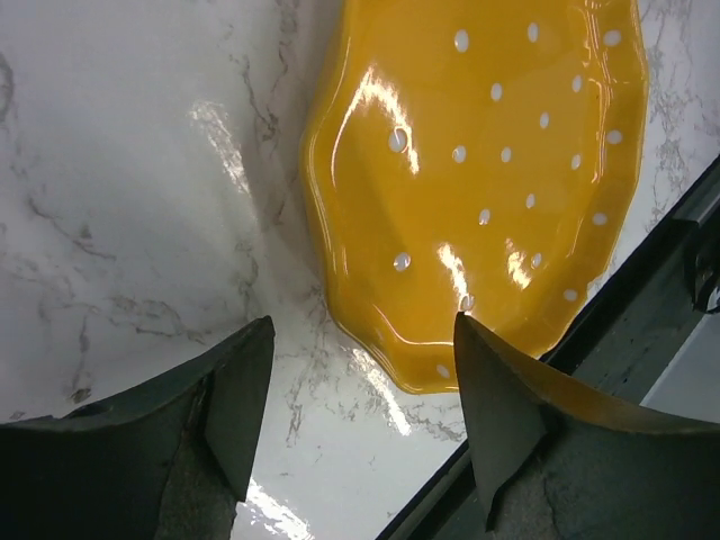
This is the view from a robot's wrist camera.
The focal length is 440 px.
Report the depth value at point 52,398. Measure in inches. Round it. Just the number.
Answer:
5
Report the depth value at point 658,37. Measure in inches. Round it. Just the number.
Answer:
10
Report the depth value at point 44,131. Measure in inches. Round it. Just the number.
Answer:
4
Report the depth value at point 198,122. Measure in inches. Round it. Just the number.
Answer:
5
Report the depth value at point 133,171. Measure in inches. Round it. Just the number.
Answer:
5
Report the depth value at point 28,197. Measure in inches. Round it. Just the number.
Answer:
4
